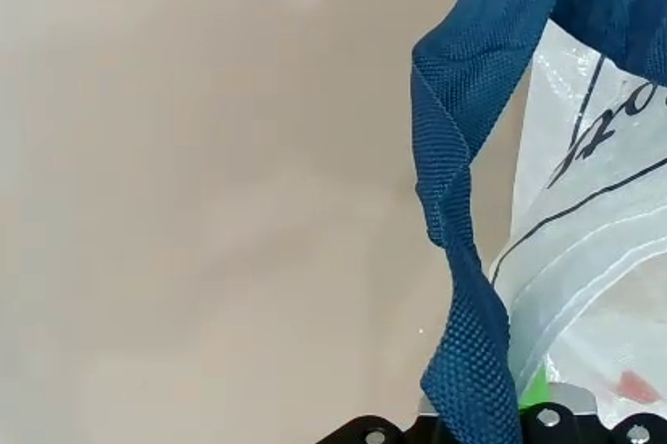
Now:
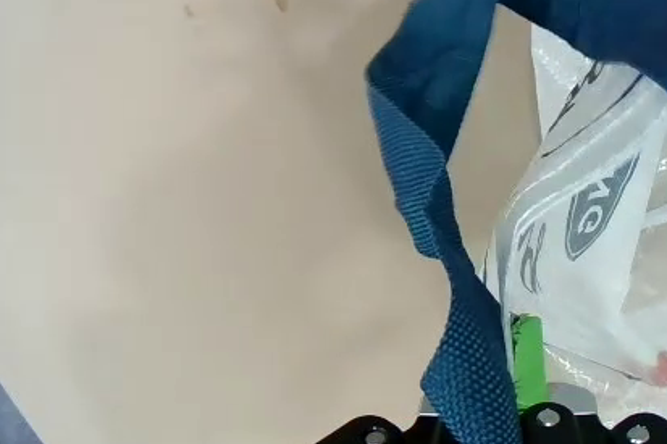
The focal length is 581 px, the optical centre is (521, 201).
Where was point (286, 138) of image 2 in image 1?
[244, 55]
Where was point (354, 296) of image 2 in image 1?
[276, 235]
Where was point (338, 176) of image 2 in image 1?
[288, 107]
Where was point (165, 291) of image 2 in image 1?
[79, 193]
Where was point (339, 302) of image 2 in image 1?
[260, 239]
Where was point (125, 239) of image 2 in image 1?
[48, 129]
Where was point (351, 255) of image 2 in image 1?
[282, 192]
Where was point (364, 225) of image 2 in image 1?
[303, 163]
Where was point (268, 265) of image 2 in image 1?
[194, 186]
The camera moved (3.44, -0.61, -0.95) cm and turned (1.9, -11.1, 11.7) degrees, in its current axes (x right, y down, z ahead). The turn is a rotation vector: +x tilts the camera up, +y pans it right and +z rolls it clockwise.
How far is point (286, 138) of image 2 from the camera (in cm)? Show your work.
Match in image 1: (244, 55)
Lens distortion: too large to triangulate
Depth by eye ≈ 33.6 cm
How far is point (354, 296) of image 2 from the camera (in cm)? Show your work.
Match in image 1: (276, 235)
Lens distortion: too large to triangulate
Depth by eye ≈ 37.1 cm
